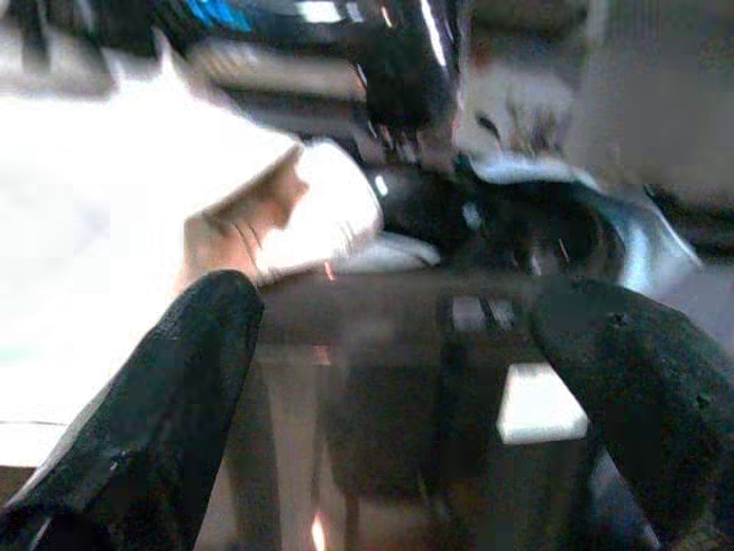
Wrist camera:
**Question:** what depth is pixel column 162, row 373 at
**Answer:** ~65 millimetres

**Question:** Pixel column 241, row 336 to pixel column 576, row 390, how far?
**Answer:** ~65 millimetres

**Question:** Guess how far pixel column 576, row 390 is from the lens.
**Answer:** ~88 millimetres

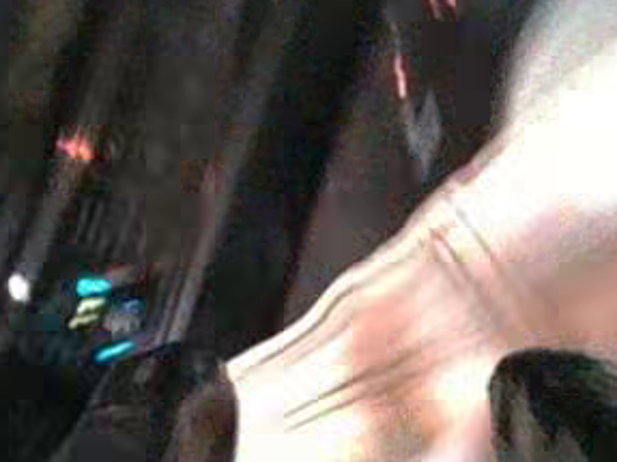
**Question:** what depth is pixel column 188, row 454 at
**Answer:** ~74 millimetres

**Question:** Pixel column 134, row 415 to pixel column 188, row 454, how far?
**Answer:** ~6 millimetres

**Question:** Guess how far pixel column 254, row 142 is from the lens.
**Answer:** ~362 millimetres

